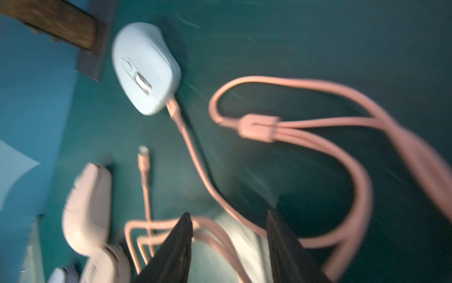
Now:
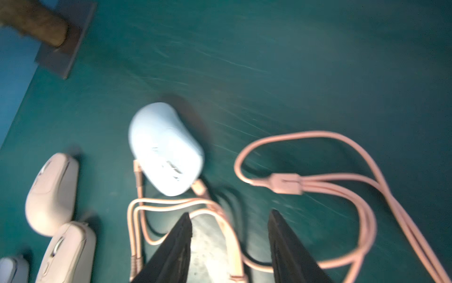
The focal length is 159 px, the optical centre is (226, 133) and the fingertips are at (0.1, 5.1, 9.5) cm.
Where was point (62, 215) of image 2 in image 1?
[98, 234]
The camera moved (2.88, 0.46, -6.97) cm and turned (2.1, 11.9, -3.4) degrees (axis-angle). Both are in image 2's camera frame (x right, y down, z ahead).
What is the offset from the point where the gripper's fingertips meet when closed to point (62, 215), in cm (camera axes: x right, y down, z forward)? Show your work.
In image 1: (98, 234)
Lens distortion: small
Without the rotation = (98, 234) rotated by (-2.1, -11.9, 3.4) degrees = (18, 257)
Shift in x = 18 − 62 = -44 px
Pixels from centre = 18 − 226 = -208 px
Depth = (focal length × move right − pixels from centre × move ahead) ÷ shift = (159 × 2.88 − (-208) × (-6.97)) ÷ (-44) = (457.92 − 1449.76) ÷ (-44) = -991.84 ÷ (-44) = 22.5 cm
Right of the camera ≈ -23.3 cm
Down from the camera ≈ 10.9 cm
From the fingertips = (right, down, depth) − fingertips = (-23.3, 10.9, 22.5) − (0.1, 5.1, 9.5) = (-23.4, 5.8, 13.0) cm
Would the fingertips close on that exact spot? no
